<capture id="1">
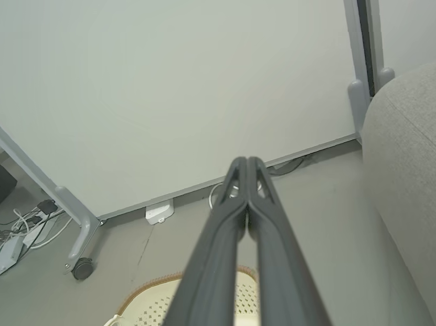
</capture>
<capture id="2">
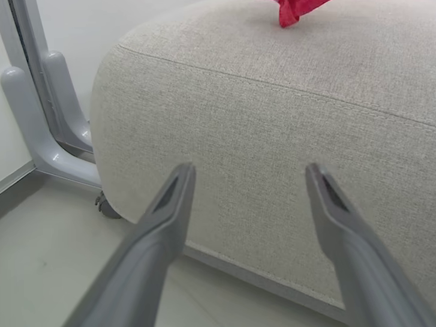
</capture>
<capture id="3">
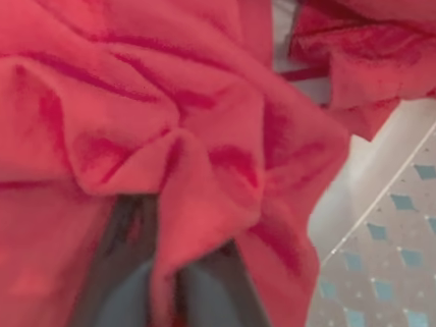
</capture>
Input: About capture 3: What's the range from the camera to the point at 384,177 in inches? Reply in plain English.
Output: I'd estimate 6.4in.
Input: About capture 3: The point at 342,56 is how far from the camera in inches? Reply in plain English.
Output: Somewhere near 5.1in.
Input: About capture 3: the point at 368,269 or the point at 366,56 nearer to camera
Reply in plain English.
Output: That's the point at 366,56.
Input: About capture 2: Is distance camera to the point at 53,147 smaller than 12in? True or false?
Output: False
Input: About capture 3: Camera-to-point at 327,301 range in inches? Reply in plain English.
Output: Maybe 6.2in.
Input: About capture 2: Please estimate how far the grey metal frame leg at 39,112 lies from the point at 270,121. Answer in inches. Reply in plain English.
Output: Approximately 18.1in.
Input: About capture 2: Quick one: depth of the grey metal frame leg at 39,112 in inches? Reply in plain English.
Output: Around 21.1in.
